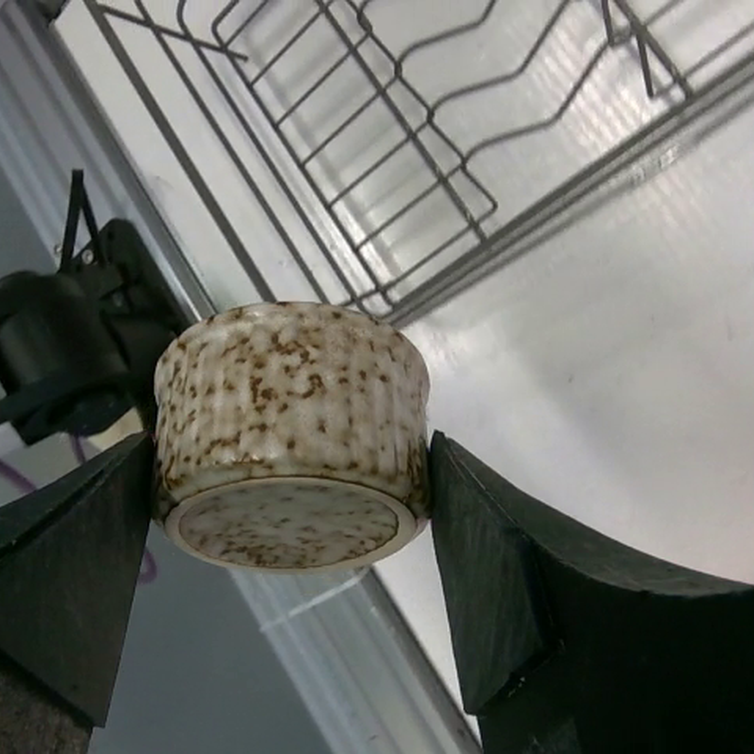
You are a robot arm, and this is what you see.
Q1. Any idea how wide the small speckled beige cup is, in inches? Number only.
A1. 2.3

Q2. Along the viewing direction, how far away is the small speckled beige cup, in inches? Number only.
A2. 4.8

